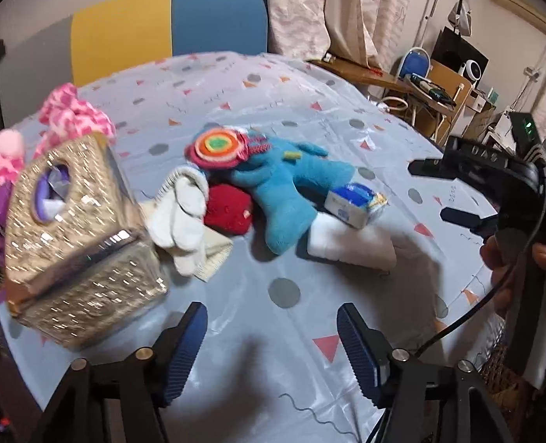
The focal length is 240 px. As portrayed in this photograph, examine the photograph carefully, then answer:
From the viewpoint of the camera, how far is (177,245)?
0.17 metres

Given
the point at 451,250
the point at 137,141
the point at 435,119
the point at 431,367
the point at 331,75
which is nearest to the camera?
the point at 431,367

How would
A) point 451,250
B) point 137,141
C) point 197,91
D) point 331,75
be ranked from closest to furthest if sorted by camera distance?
point 451,250, point 137,141, point 197,91, point 331,75

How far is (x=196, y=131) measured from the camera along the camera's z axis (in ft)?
1.18

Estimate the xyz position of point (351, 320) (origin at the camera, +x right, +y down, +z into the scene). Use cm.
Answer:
(3.3, 4.1, 9.0)

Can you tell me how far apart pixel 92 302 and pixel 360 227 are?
25.3 cm

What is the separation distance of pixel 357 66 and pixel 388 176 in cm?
88.3

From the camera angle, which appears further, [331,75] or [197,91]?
[331,75]

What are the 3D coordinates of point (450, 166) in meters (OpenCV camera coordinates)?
(0.137, -0.046, 0.146)

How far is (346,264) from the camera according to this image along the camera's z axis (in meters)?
0.24

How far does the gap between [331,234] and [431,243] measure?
0.17 m

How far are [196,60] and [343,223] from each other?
64.7cm

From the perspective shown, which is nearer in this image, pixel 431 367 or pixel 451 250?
pixel 431 367

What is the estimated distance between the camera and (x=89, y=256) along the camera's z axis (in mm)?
105

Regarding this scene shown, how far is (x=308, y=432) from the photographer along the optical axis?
129mm

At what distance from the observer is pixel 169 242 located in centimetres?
17.2

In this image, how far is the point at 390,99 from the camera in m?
0.95

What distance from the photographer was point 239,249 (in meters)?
0.24

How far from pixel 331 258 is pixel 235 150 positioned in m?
0.14

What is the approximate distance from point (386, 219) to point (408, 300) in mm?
117

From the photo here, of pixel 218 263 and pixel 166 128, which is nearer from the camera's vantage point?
pixel 218 263

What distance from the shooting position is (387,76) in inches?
37.23

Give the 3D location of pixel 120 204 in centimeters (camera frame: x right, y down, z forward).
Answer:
(-9.6, -1.3, 12.9)
